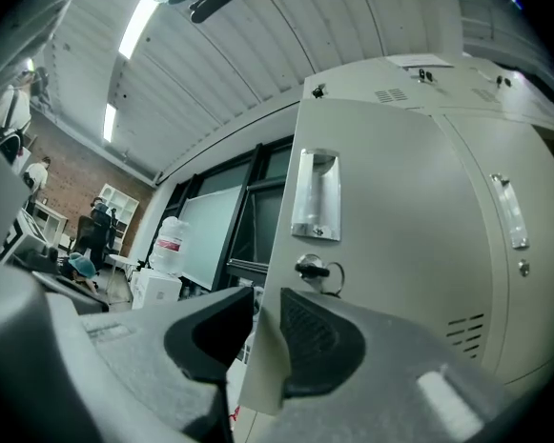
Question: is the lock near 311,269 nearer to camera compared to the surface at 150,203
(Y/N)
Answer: Y

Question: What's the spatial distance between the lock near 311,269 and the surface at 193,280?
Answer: 1889 millimeters

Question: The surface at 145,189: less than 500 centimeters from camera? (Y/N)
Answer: Y

